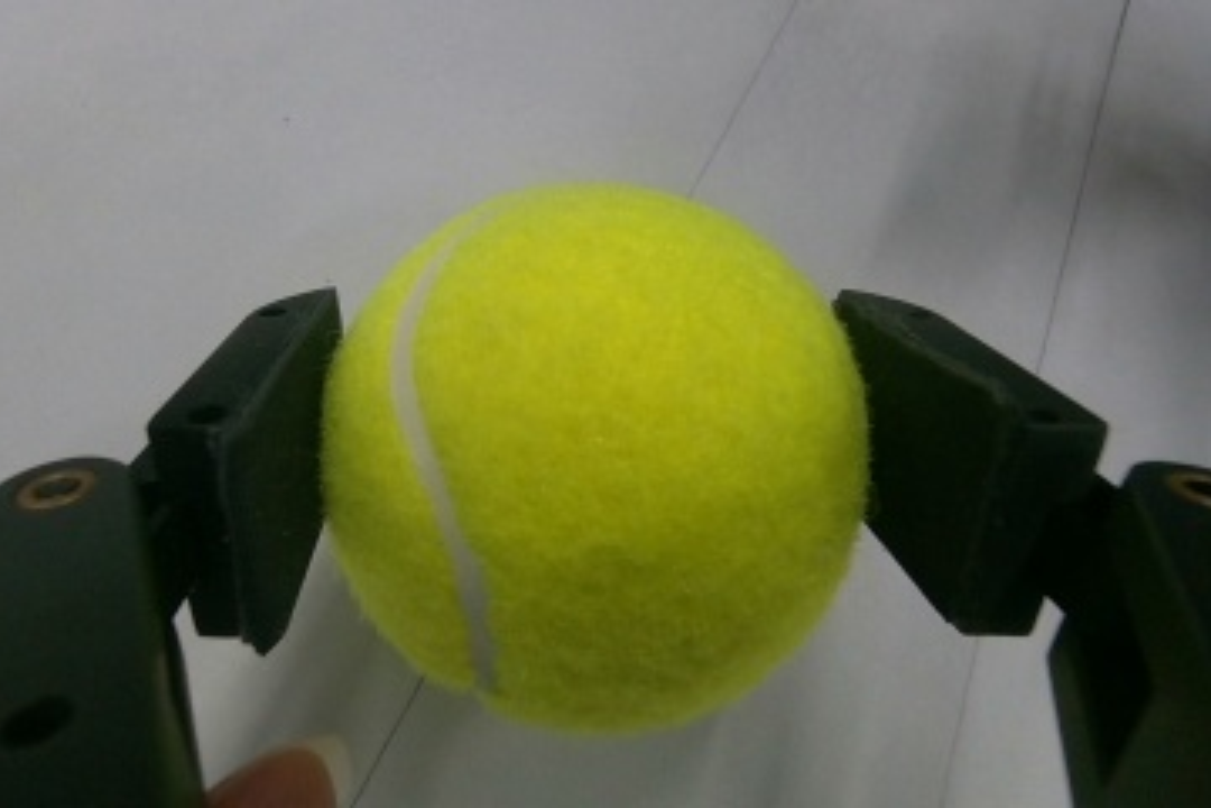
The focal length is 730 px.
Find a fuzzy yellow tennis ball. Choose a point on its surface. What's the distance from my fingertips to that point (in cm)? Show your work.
Where the fingertips would meet: at (570, 372), depth ~ 10.8 cm
Fuzzy yellow tennis ball: at (593, 395), depth ~ 7.6 cm
Ahead = object depth - fingertip depth = 7.6 - 10.8 = -3.2 cm
Right of the fingertips ~ 0.1 cm
Down from the fingertips ~ 0.4 cm
Total distance = sqrt(ahead**2 + right**2 + down**2) = sqrt((-3.2)**2 + 0.1**2 + 0.4**2) = 3.2 cm
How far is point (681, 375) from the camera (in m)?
0.077
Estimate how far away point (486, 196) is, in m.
0.158
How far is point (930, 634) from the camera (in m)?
0.142
